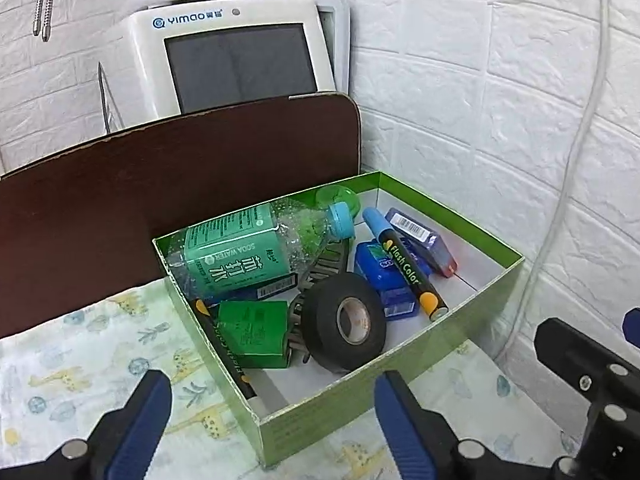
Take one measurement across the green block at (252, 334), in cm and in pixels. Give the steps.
True size ~ 5.6 cm
Edges: (252, 300), (252, 368)
Size in the image = 368 - 300 = 68 px
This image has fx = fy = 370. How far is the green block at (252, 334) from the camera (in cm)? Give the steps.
Distance from the camera = focal length * true size / size in the image = 370 * 5.6 / 68 = 30.5 cm
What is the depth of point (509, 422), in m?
0.223
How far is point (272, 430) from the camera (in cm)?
18.5
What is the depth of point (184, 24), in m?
0.271
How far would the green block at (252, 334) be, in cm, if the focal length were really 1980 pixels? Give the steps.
Distance from the camera = focal length * true size / size in the image = 1980 * 5.6 / 68 = 163.1 cm
